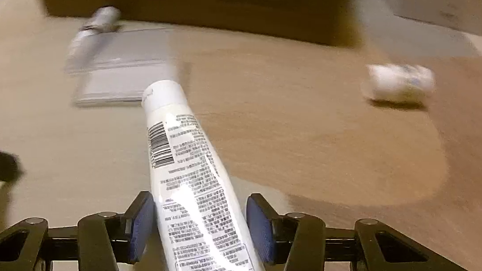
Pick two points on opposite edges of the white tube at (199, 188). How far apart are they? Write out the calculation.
True size ~ 3.2 cm
Endpoints: (155, 199), (231, 181)
Size in pixels = sqrt((231 - 155)**2 + (199 - 181)**2) = 78 px
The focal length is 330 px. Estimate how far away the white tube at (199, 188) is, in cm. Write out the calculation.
Depth = focal length * true size / size in pixels = 330 * 3.2 / 78 = 13.5 cm
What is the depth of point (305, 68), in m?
0.25
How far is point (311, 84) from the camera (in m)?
0.24
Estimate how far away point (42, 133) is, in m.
0.22
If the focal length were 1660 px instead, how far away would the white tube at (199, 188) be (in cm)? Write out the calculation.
Depth = focal length * true size / size in pixels = 1660 * 3.2 / 78 = 68.1 cm
